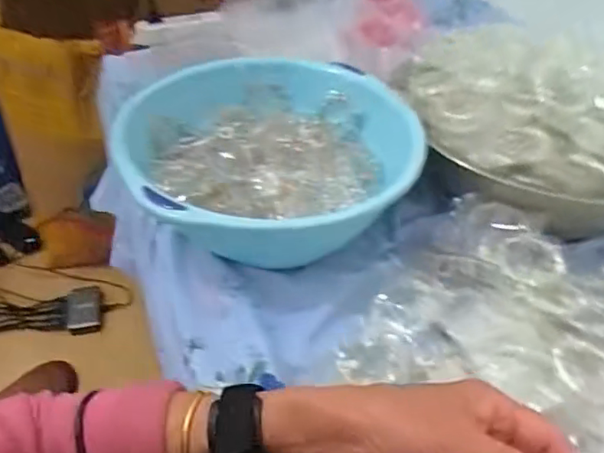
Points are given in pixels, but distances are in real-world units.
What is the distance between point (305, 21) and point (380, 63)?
6.43 inches

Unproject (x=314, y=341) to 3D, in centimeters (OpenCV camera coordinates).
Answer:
(1.1, 10.0, 49.6)

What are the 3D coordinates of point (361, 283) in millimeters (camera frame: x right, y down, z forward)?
(59, 56, 560)

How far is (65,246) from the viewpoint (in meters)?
1.487

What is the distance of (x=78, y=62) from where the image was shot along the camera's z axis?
102.1 centimetres

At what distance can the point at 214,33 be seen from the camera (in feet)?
3.003

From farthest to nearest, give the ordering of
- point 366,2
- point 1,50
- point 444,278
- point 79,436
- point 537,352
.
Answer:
point 1,50
point 366,2
point 444,278
point 537,352
point 79,436

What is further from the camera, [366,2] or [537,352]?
[366,2]

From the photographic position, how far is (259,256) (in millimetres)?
561

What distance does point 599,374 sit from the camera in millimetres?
474

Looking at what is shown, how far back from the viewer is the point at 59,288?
146.5 cm

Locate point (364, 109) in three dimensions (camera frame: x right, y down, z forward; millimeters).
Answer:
(73, -138, 671)

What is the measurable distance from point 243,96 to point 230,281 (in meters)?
0.256

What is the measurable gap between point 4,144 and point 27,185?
0.119 m

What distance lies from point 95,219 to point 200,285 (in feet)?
3.146

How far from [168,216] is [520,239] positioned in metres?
0.334

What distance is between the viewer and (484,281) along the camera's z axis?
1.778 feet

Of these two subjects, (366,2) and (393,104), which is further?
(366,2)

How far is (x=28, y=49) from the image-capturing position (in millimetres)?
1124

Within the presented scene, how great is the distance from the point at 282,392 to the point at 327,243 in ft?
0.798

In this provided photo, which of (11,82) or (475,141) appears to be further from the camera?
(11,82)

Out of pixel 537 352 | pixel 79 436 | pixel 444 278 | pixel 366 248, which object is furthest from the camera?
pixel 366 248

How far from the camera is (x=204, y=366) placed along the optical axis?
50.6 centimetres
